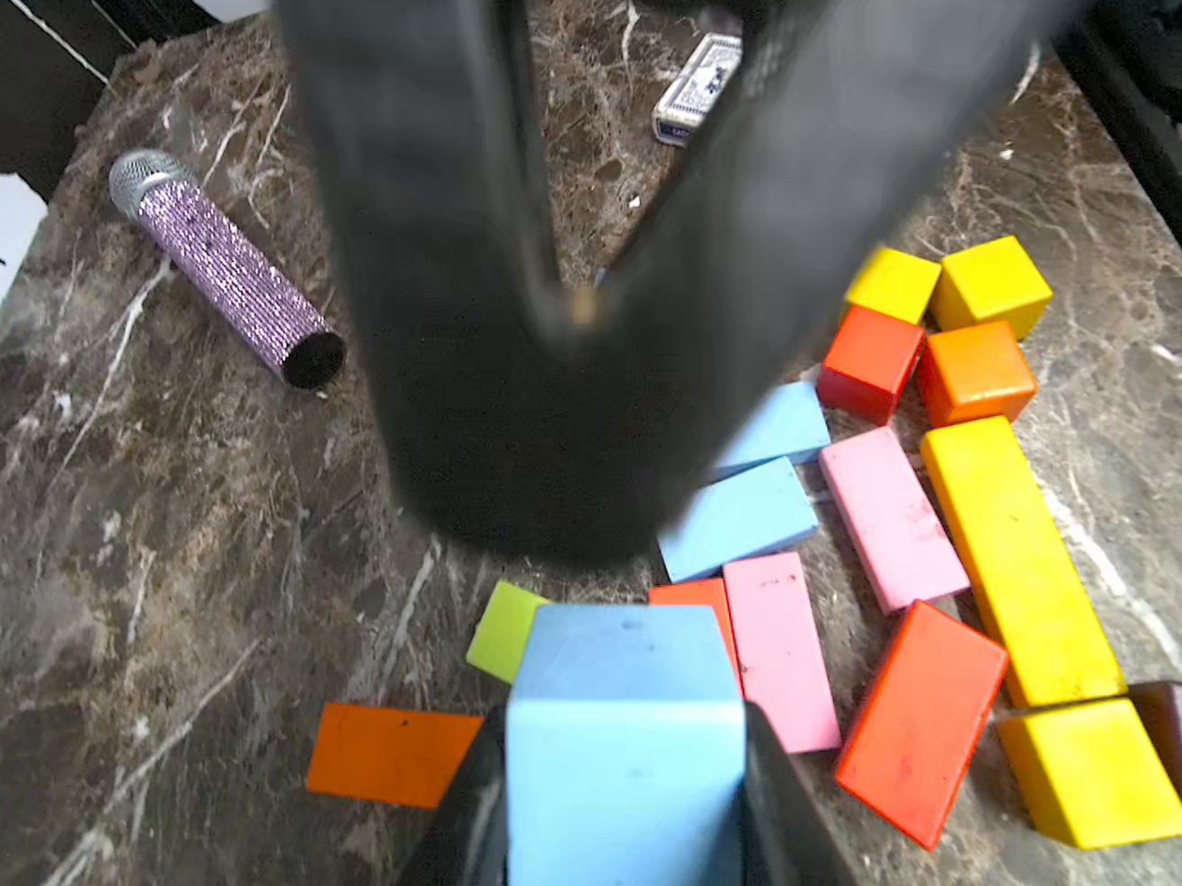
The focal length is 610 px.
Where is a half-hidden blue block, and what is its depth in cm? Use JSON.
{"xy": [622, 711], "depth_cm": 7.6}
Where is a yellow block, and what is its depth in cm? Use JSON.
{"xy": [1035, 610], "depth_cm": 20.0}
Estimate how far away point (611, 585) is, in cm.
25.2
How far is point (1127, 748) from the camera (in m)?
0.168
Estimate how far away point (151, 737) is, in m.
0.271
